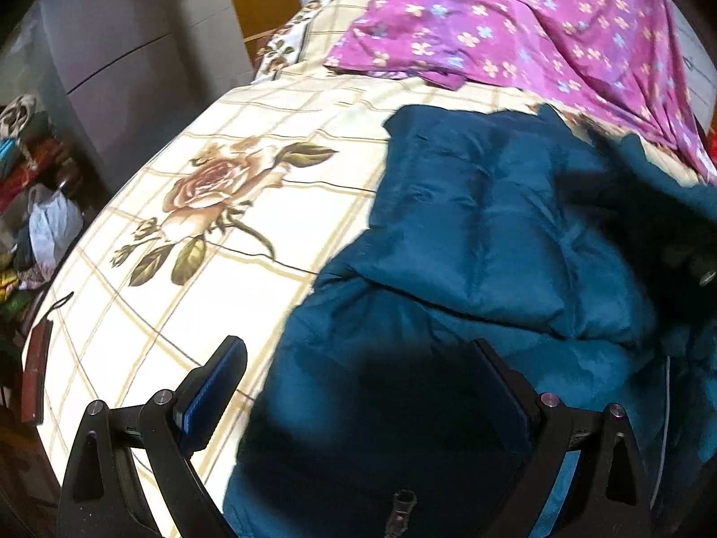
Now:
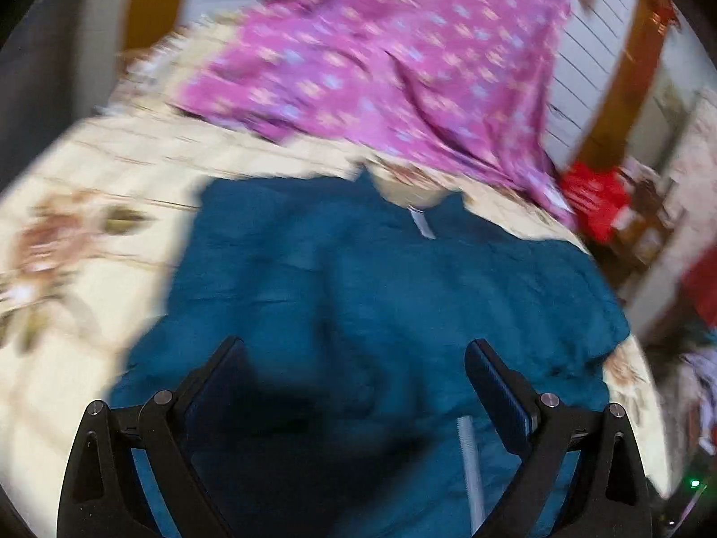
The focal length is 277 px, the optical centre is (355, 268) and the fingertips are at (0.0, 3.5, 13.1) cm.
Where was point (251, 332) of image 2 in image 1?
[489, 242]
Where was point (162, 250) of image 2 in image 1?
[356, 175]
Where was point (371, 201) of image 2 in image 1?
[566, 136]
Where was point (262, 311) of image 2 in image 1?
[494, 223]
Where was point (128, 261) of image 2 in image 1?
[317, 187]
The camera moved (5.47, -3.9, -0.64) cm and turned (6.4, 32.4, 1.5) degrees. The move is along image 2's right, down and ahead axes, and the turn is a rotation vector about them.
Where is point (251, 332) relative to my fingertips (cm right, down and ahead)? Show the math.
Match in image 1: (489, 242)
Lens distortion: too large to triangulate
Depth ≈ 16.8 cm
Right of the camera ≈ -6.8 cm
Down from the camera ≈ 4.2 cm
From the fingertips = (right, down, depth) - fingertips = (-6.8, 4.2, 16.8) - (0.0, 3.5, 13.1) = (-6.8, 0.7, 3.7) cm
Between the fingers? no
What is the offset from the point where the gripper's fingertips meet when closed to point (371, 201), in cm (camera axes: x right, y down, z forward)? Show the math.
Match in image 1: (566, 136)
Lens distortion: too large to triangulate
Depth ≈ 33.0 cm
Right of the camera ≈ 2.0 cm
Down from the camera ≈ -8.1 cm
From the fingertips = (right, down, depth) - fingertips = (2.0, -8.1, 33.0) - (0.0, 3.5, 13.1) = (2.0, -11.6, 19.9) cm
Between the fingers? no
